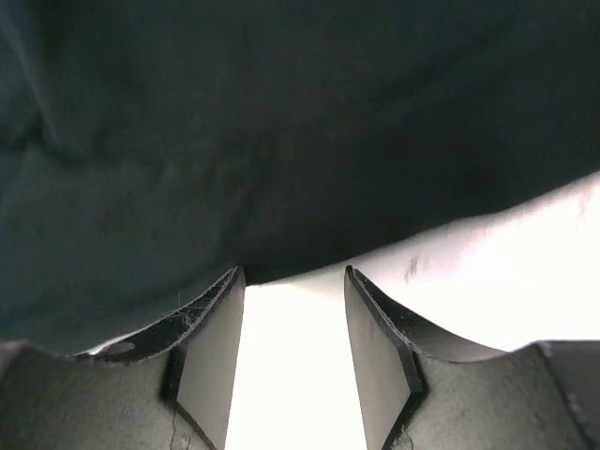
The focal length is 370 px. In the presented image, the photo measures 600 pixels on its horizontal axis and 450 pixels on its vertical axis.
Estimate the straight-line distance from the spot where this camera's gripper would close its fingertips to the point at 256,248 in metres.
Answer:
0.024

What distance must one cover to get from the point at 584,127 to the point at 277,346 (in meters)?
0.149

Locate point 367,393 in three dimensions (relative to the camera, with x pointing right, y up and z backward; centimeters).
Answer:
(1.9, -4.6, -10.0)

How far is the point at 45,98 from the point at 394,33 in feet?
0.537

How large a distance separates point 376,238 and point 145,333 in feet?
0.323

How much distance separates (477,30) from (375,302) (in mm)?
102

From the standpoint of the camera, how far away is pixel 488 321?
14.3 centimetres

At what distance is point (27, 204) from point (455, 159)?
21.0 cm

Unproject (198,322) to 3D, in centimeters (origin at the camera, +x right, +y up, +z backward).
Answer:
(-2.5, -2.4, -9.0)

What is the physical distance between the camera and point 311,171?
151 mm

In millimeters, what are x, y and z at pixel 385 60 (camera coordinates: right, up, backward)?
(32, 61, -135)

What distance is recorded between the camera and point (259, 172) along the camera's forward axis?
0.513ft

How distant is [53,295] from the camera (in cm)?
19.7

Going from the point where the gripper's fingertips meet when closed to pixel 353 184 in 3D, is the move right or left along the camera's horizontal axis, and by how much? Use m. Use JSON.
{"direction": "right", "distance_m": 0.025}

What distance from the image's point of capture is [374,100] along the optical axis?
140mm

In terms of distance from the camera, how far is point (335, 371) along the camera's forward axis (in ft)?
0.533

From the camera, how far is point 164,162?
0.553ft

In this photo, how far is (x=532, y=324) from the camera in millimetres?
138

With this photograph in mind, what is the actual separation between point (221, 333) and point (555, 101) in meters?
0.139

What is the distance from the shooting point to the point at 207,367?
8.9cm

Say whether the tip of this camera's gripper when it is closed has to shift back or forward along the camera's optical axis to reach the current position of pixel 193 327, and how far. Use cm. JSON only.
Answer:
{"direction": "back", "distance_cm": 6.2}

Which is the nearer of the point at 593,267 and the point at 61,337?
the point at 593,267

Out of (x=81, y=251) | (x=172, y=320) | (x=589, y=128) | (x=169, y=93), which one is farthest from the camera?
(x=81, y=251)

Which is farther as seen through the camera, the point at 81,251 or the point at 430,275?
the point at 81,251

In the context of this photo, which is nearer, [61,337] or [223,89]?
[223,89]

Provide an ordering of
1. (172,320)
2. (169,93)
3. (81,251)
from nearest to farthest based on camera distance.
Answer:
(172,320) < (169,93) < (81,251)

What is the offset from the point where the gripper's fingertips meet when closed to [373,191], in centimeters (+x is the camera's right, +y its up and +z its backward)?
(3.2, 3.5, 0.0)
